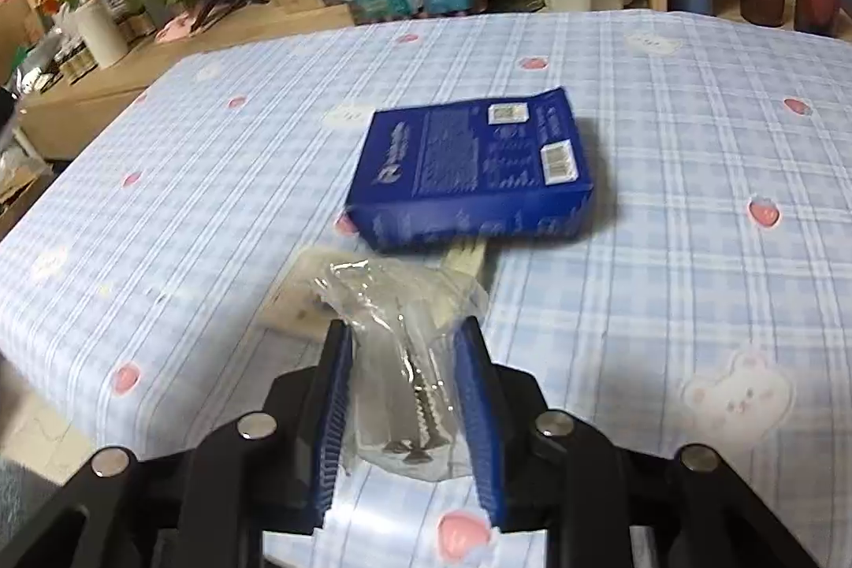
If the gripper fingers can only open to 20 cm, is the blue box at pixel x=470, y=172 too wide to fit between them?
no
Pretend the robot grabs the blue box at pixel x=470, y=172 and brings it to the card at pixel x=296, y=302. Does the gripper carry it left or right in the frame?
left
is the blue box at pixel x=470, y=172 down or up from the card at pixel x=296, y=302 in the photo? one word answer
up
